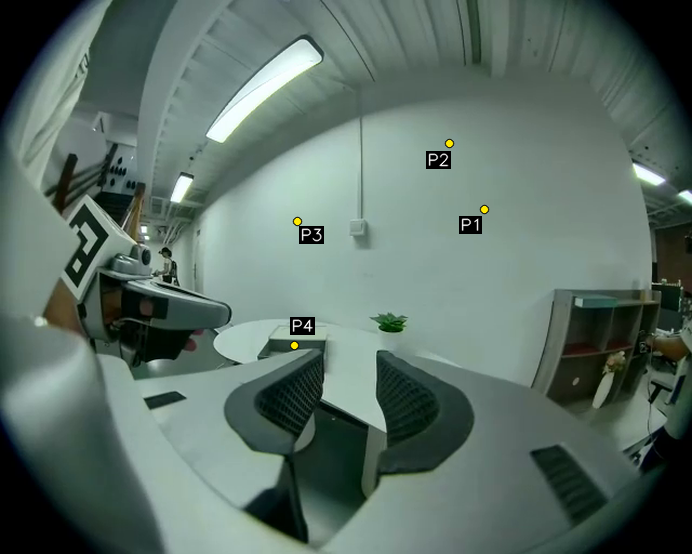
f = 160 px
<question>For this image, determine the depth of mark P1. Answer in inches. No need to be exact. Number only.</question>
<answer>23</answer>
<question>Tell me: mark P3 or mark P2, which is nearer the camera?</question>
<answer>mark P2</answer>
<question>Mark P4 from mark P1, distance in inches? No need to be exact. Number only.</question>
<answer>41</answer>
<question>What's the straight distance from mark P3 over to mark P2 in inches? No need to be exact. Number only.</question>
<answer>43</answer>
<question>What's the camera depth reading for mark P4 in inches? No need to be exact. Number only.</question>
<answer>25</answer>
